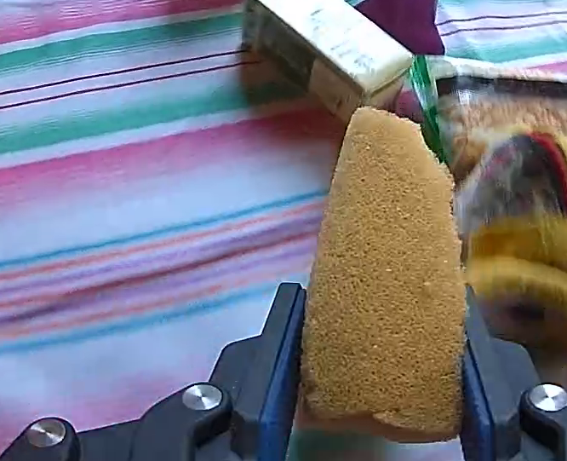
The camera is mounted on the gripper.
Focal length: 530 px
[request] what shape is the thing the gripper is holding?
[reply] It's a long block that narrows toward a rounded far end.
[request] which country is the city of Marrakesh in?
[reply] Marrakesh is in Morocco.
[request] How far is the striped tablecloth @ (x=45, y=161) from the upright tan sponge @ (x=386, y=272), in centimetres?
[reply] ~14.8 cm
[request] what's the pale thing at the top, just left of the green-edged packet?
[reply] a small box
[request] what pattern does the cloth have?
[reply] multicoloured stripes
